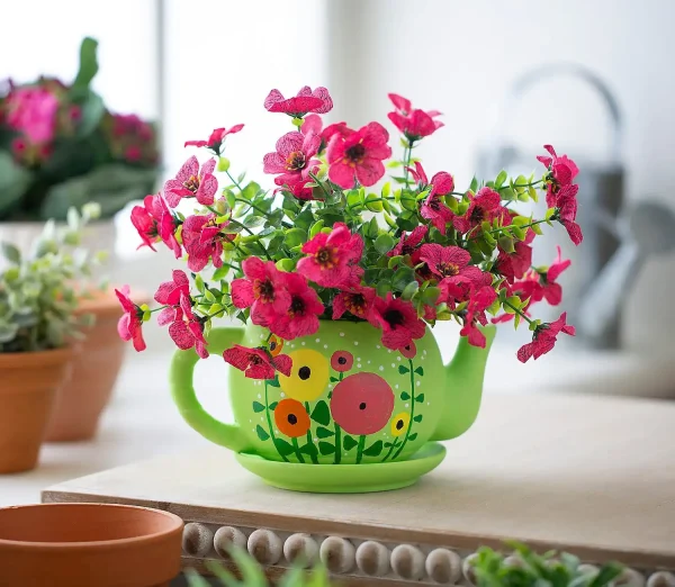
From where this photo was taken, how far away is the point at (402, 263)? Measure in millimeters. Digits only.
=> 1081
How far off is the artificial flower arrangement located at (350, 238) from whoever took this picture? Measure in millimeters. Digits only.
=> 1031
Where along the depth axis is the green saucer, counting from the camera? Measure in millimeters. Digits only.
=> 1108
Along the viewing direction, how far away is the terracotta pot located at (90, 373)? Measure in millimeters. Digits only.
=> 1521
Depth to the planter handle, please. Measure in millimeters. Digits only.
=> 1149
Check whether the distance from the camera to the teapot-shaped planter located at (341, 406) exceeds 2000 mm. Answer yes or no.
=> no
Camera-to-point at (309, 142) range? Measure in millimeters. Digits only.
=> 1066
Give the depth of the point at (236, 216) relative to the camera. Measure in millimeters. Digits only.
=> 1094
